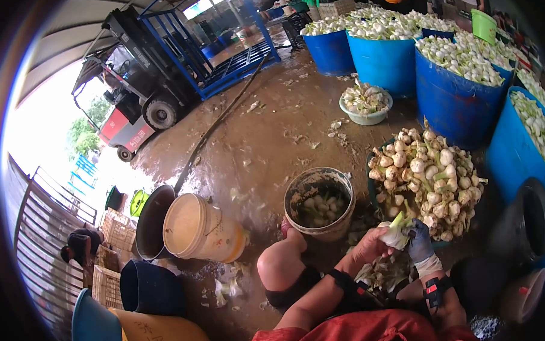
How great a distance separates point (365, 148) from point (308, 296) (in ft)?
2.679

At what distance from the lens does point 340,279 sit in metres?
0.346

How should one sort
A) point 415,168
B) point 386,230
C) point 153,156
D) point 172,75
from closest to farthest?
point 386,230 < point 415,168 < point 172,75 < point 153,156

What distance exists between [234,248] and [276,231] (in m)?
0.226

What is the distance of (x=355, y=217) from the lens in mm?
746

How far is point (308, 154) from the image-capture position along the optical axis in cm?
106.0

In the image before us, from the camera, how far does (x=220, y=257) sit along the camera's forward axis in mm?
784

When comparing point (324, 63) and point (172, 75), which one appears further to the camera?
point (172, 75)

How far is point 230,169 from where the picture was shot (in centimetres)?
127.0

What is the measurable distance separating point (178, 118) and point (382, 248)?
2.668m

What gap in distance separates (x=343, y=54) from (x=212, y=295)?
1.956 metres

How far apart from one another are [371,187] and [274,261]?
0.469 m

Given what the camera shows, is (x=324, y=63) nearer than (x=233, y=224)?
No

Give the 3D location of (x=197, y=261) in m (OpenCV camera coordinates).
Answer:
(-0.473, 0.551, 0.976)

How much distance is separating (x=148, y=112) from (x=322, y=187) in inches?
98.39

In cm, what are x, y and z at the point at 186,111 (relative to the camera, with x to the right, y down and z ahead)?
(-118.9, -81.0, 225.2)

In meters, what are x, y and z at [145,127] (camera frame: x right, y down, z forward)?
(-1.902, -0.655, 2.231)

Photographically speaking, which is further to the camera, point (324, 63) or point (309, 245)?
point (324, 63)

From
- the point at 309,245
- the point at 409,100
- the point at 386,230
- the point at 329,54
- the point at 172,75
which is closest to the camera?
the point at 386,230

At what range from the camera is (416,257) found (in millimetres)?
301

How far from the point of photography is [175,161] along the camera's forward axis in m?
1.703

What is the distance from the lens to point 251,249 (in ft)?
2.836

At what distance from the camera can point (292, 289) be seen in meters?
0.357
